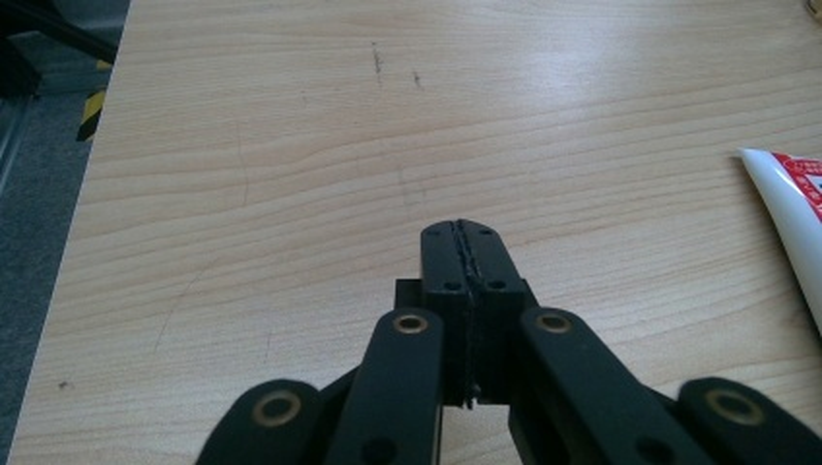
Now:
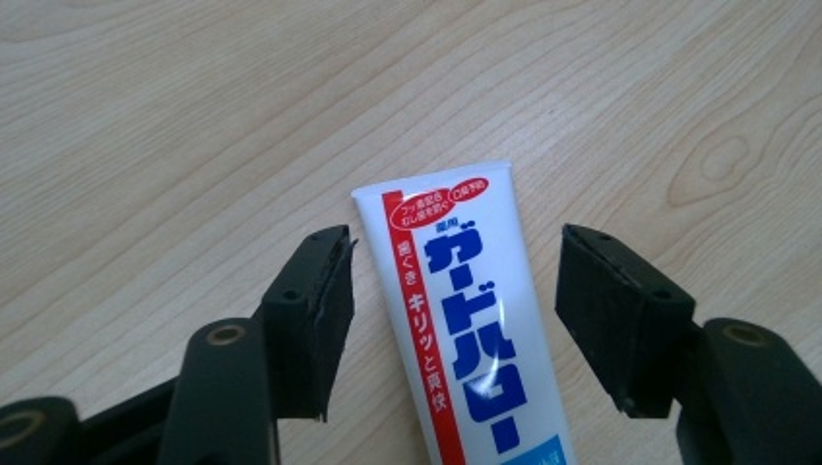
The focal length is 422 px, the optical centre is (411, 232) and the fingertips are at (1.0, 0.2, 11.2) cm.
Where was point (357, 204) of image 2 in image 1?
[745, 155]
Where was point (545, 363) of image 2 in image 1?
out of view
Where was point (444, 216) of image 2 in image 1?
out of view
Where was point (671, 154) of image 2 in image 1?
out of view
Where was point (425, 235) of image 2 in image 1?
[818, 180]
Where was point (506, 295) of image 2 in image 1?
out of view
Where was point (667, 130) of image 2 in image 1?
out of view
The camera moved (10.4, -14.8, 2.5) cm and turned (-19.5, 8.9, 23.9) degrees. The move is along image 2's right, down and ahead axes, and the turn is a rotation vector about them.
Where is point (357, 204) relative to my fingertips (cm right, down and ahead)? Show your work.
Match in image 1: (745, 155)
Lens distortion: small
With the camera's turn undone = (745, 155) rotated by (19.5, -8.9, -23.9) degrees = (607, -123)
Disparity in y = -123 − 204 = -327 px
Pixels from centre = -123 − 232 = -355 px
Depth = (focal length × move down − pixels from centre × move ahead) ÷ disparity = (422 × (-14.8) − (-355) × 2.5) ÷ (-327) = (-6245.6 − (-887.5)) ÷ (-327) = -5358.1 ÷ (-327) = 16.4 cm
Right of the camera = (x − centre x) × depth ÷ focal length = (357 − 411) × 16.4 ÷ 422 = -2.1 cm
Down from the camera = (y − centre y) × depth ÷ focal length = (204 − 232) × 16.4 ÷ 422 = -1.1 cm
Offset = (right, down, depth) − fingertips = (-2.1, -1.1, 16.4) − (1.0, 0.2, 11.2) = (-3.1, -1.3, 5.2) cm
Would the fingertips close on that exact spot? no
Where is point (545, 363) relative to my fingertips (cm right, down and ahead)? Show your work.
Match in image 1: out of view, so can't triangulate
Depth by eye ≈ 13.2 cm
Right of the camera = (x − centre x) × depth ÷ focal length = (545 − 411) × 13.2 ÷ 422 = 4.2 cm
Down from the camera = (y − centre y) × depth ÷ focal length = (363 − 232) × 13.2 ÷ 422 = 4.1 cm
Offset = (right, down, depth) − fingertips = (4.2, 4.1, 13.2) − (1.0, 0.2, 11.2) = (3.2, 3.9, 2.0) cm
Would the fingertips close on that exact spot? no
